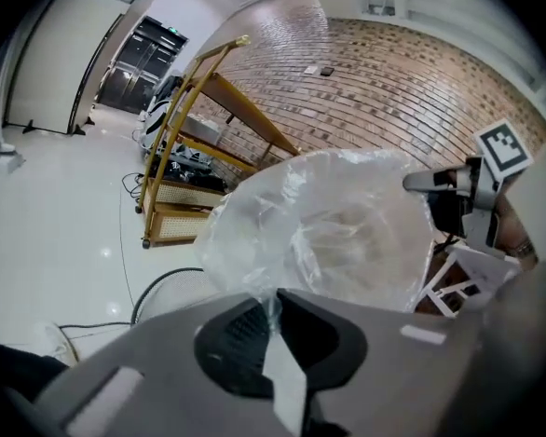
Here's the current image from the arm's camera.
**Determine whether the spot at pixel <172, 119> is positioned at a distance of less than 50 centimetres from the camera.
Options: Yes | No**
No

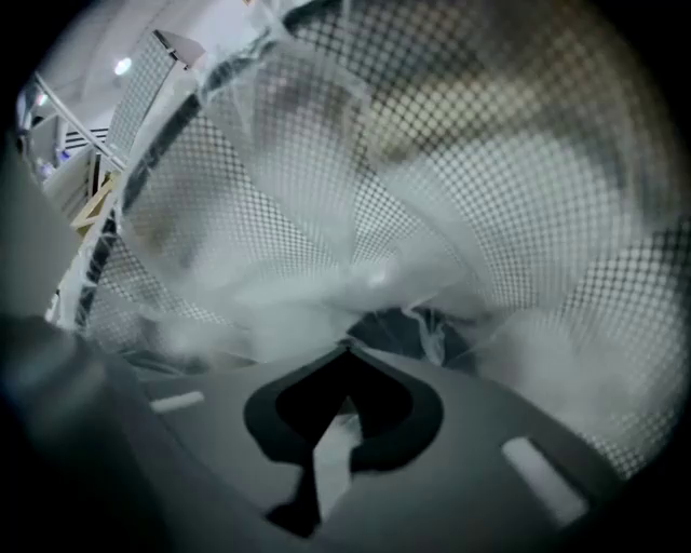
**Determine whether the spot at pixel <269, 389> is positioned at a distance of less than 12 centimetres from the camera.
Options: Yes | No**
Yes

